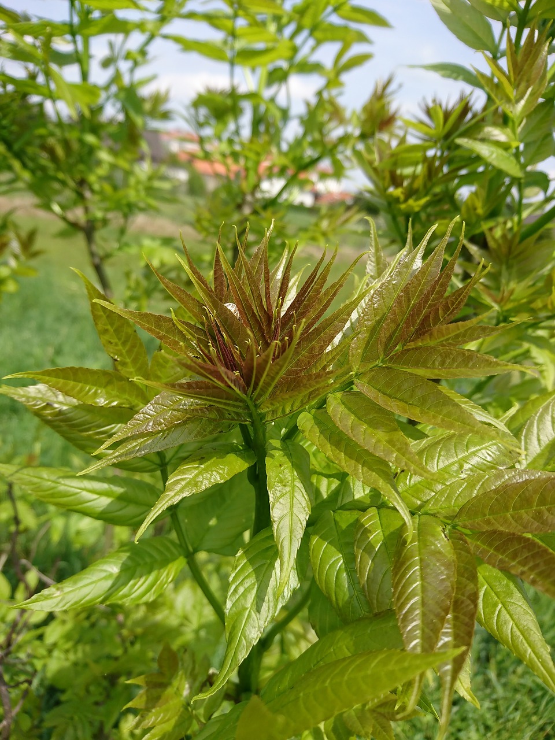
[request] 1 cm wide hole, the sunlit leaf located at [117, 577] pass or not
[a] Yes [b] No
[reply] [b] No
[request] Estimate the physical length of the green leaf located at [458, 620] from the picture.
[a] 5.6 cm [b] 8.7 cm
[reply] [b] 8.7 cm
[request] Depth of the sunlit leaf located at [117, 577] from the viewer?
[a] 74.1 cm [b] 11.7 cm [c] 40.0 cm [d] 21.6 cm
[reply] [c] 40.0 cm
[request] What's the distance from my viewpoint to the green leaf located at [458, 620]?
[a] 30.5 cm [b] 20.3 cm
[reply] [a] 30.5 cm
